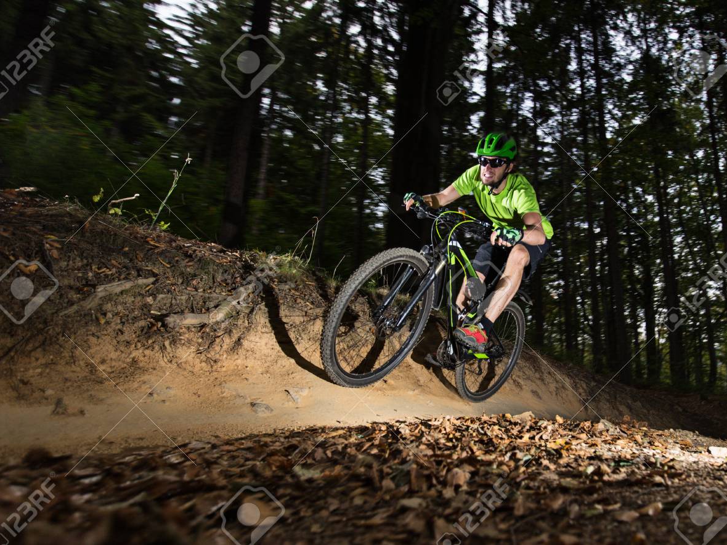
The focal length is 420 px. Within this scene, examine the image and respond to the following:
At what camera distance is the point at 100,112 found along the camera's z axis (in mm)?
10934

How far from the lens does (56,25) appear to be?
396 inches

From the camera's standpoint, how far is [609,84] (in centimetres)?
1226

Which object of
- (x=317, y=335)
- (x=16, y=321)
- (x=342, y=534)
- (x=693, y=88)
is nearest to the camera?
(x=342, y=534)

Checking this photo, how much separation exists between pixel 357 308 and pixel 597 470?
323 centimetres

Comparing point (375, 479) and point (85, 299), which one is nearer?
point (375, 479)

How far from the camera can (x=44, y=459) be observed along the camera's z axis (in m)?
2.37

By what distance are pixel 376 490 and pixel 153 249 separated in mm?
3825

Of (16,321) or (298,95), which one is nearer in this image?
(16,321)

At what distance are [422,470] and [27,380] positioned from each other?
10.1 feet

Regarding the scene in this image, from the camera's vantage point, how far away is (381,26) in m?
9.71

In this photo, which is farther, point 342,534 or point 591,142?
point 591,142

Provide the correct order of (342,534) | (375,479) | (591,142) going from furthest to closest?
(591,142) → (375,479) → (342,534)

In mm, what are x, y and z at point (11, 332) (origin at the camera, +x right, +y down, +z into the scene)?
(-2898, 497, 3430)

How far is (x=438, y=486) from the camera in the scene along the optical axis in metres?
2.18

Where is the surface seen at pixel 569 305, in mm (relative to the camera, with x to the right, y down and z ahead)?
(8921, 1440, 18223)

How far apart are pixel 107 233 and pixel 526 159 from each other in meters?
15.6

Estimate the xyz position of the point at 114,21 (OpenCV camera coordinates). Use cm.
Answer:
(-623, -628, 1043)

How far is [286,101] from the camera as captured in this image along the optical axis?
14.4m

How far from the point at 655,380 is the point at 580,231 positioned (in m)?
7.40

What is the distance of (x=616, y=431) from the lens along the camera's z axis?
4320mm

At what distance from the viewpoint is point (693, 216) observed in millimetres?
19740

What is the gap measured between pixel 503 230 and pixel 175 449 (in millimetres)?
3236
